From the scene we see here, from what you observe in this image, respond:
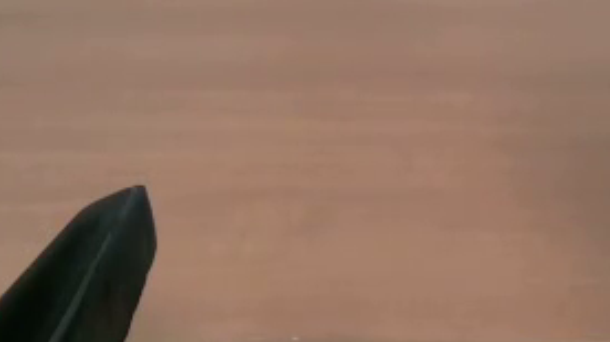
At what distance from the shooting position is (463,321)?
368mm

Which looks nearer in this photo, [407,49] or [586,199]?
[586,199]

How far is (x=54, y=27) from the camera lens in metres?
0.66

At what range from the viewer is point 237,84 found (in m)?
0.56

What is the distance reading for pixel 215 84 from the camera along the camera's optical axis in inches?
22.29

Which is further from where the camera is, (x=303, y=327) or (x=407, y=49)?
(x=407, y=49)

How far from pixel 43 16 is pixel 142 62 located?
137 mm

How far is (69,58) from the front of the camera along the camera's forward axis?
61.2cm

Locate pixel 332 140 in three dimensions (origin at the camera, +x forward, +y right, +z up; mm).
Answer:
(501, 21, 21)

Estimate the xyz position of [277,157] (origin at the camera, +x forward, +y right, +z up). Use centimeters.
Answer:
(48.9, -1.6, 0.9)

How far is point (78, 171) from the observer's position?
0.49 metres

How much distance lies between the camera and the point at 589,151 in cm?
47.4

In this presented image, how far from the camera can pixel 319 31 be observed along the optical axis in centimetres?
62.3

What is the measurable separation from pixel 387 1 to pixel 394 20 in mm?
36

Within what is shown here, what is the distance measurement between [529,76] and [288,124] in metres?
0.19

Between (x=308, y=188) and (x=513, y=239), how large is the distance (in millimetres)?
133

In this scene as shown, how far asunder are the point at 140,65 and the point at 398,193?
258 mm

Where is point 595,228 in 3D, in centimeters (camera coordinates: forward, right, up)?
(41.5, 17.6, -3.4)

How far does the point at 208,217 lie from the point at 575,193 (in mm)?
231

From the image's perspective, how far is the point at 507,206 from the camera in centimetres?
43.6
